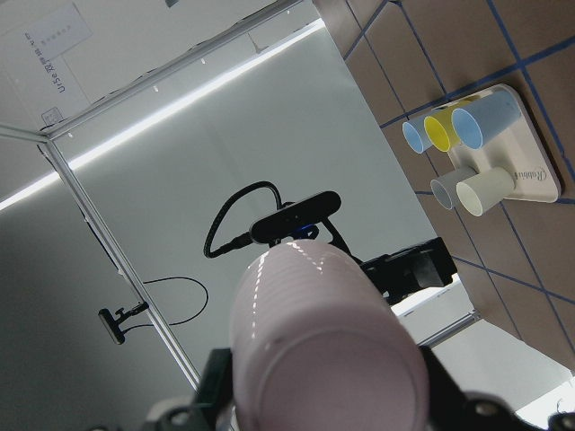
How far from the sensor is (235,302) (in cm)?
17.0

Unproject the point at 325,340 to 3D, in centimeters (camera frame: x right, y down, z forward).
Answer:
(1.0, 3.5, 11.7)

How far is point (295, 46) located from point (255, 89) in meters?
0.333

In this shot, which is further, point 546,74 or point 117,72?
point 117,72

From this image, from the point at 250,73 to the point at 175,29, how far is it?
480mm

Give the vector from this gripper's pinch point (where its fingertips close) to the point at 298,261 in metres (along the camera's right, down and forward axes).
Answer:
(-0.008, -0.040, 0.003)

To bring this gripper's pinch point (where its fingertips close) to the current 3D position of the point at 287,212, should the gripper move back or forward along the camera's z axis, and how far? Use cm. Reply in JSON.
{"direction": "forward", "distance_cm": 21.3}

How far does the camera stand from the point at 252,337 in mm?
126

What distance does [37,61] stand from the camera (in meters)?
2.282

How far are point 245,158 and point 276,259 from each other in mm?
2287

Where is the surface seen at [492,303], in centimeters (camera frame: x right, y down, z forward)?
(60.1, 25.9, 123.3)

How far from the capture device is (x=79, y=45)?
2.297m

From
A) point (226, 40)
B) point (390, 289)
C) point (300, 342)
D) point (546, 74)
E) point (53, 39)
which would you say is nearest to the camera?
point (300, 342)

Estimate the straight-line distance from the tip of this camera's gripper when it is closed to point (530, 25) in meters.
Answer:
0.600

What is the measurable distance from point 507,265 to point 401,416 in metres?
1.026

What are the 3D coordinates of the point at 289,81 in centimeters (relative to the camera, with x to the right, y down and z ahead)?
(0.2, -77.2, 240.1)

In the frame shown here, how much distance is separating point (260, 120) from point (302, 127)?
0.815 feet

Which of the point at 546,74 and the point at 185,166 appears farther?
the point at 185,166

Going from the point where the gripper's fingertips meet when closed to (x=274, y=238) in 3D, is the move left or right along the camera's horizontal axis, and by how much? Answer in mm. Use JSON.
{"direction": "left", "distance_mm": 25}

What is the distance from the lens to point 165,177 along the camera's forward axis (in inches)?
93.83

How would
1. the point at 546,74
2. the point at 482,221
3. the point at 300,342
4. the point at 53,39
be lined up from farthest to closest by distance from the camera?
the point at 53,39 > the point at 482,221 > the point at 546,74 > the point at 300,342

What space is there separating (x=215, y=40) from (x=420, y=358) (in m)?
1.288

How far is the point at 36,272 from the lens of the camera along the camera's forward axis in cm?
230.8

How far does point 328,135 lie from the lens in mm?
2457

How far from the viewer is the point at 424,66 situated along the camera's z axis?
2.868ft

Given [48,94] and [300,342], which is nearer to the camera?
[300,342]

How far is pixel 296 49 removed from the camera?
7.823ft
